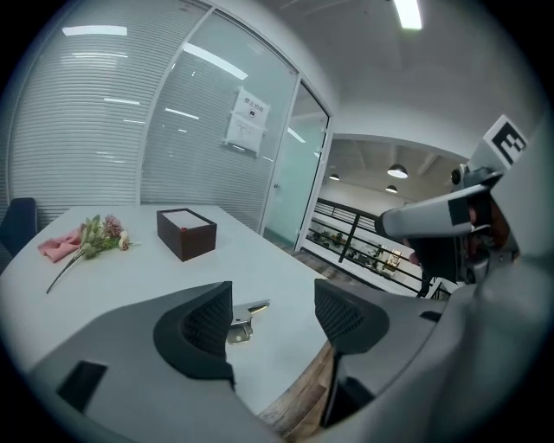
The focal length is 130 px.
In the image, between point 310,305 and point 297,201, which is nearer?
point 310,305

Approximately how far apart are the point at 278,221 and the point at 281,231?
7.94 inches

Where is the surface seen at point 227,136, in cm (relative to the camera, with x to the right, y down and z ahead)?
(-38.3, -65.6, 86.0)

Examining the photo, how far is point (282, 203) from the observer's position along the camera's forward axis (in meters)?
2.468

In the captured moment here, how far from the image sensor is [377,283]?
1.659 metres

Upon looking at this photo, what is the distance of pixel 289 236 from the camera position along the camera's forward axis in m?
2.467

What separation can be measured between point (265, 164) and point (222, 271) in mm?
1142

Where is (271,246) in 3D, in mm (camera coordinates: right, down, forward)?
(-28, 108, 579)

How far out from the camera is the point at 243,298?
27.6cm

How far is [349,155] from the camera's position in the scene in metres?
3.411

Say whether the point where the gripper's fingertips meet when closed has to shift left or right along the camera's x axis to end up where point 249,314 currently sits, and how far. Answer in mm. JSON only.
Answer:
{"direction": "left", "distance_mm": 58}

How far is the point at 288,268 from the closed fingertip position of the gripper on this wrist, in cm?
35.1

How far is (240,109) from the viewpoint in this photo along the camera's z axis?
83.0cm

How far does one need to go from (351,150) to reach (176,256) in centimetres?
446.9

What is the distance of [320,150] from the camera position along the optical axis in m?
2.015

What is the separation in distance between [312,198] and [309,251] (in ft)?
3.279

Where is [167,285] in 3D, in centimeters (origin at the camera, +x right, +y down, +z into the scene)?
(-25.5, 14.9, 23.4)

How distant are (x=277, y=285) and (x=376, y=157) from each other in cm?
428.5

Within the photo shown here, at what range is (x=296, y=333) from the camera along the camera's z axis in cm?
21.7

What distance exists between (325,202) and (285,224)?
0.875 meters

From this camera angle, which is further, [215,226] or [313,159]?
[313,159]

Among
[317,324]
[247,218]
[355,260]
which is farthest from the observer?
[355,260]

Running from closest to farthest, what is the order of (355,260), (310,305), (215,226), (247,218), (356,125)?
1. (310,305)
2. (215,226)
3. (247,218)
4. (356,125)
5. (355,260)

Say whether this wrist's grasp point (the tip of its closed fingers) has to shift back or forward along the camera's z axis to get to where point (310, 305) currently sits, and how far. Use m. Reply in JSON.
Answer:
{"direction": "forward", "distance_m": 0.187}

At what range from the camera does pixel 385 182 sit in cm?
297.0

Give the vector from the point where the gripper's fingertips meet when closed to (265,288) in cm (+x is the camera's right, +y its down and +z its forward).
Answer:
(-4.1, 12.4, 21.7)
